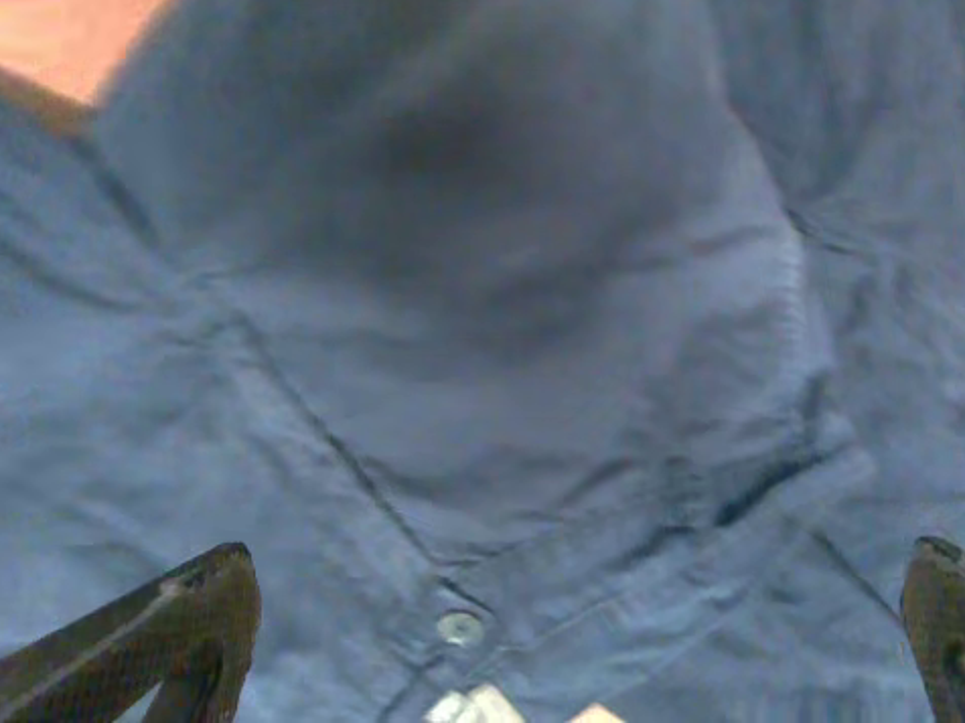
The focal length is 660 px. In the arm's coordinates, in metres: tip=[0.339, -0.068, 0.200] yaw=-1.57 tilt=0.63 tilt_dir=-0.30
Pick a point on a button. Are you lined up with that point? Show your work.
Button: pixel (461, 630)
Where the gripper would land, going straight down: (479, 509)
Gap right in the picture ≈ -0.006 m
Gap up in the picture ≈ -0.053 m
Picture right, in the arm's axes = (cos(yaw), sin(yaw)) = (cos(-1.57), sin(-1.57)) = (0.001, -1.000)
Picture up, in the arm's axes = (-sin(yaw), cos(yaw)) = (1.000, 0.001)
Move = gap right × picture right + gap up × picture up = -0.006 × (0.001, -1.000) + (-0.053) × (1.000, 0.001) = (-0.053, 0.006) m
Goal = tip + move = (0.339, -0.068) + (-0.053, 0.006) = (0.286, -0.062) m
Length of the move = √((-0.053)² + 0.006²) = 0.053 m
Lined up (within 0.02 m)? 0.053 ≥ 0.02, so no
